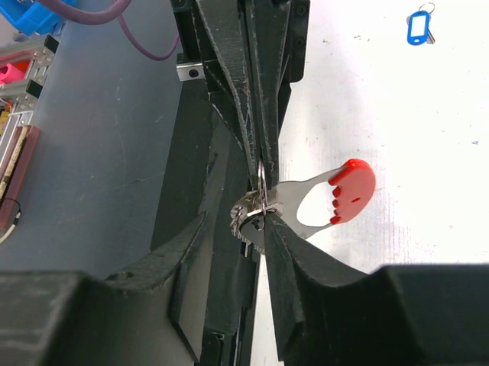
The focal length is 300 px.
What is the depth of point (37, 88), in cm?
63.9
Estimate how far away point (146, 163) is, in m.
0.462
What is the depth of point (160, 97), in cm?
50.0
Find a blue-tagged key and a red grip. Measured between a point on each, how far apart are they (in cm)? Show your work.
Blue-tagged key: pixel (418, 22), depth ≈ 37.5 cm
Red grip: pixel (355, 181), depth ≈ 16.4 cm
Gap in the image plane ≈ 25.7 cm
Depth gap = 37.5 − 16.4 = 21.1 cm
Distance = √(gap in the image plane² + depth gap²) = √(25.7² + 21.1²) = 33.3 cm
